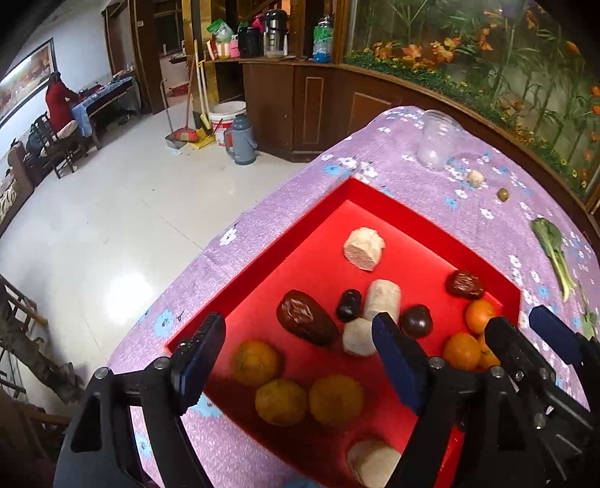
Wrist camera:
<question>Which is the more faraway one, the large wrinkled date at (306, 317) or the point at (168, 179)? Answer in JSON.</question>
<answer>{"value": "point at (168, 179)"}</answer>
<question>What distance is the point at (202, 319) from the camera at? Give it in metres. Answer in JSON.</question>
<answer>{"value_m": 0.146}</answer>
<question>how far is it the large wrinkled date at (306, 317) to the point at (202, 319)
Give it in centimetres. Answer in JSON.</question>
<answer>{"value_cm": 7.2}</answer>
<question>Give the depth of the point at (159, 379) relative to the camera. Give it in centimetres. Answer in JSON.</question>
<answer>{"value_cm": 6.0}</answer>
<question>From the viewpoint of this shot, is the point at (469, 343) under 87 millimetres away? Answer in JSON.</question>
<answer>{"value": false}</answer>
